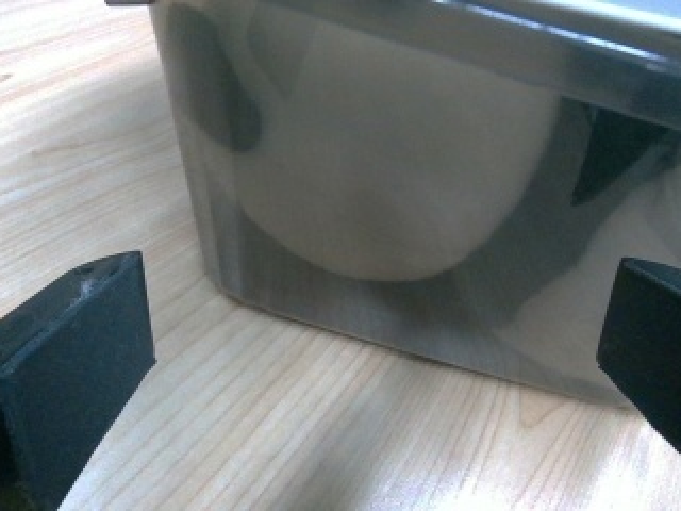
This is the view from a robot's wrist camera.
> Between the spot at pixel 535,116 and the box at 392,182, which is nearer the lens?
The spot at pixel 535,116
> Is the spot at pixel 607,475 at a shallower depth than the spot at pixel 445,241? True or false?
False
> Compute the norm of the vector from the spot at pixel 579,203 to the box at 392,182.
1.8 inches
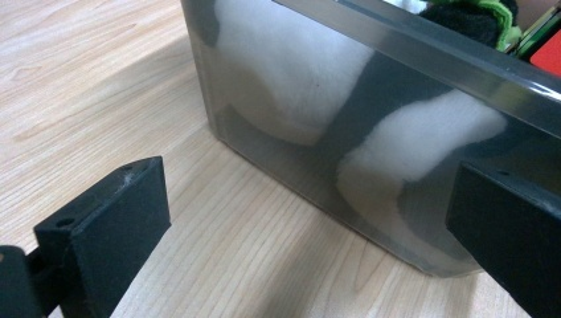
> Between the bin wall at 318,133 and the spot at pixel 504,89, which is nearer the lens?
The spot at pixel 504,89
> Is the spot at pixel 209,85 at a shallower depth than the spot at pixel 53,25? True or false?
True
> Compute the norm of the vector from the spot at pixel 422,129 to the spot at pixel 294,207.
4.0 inches
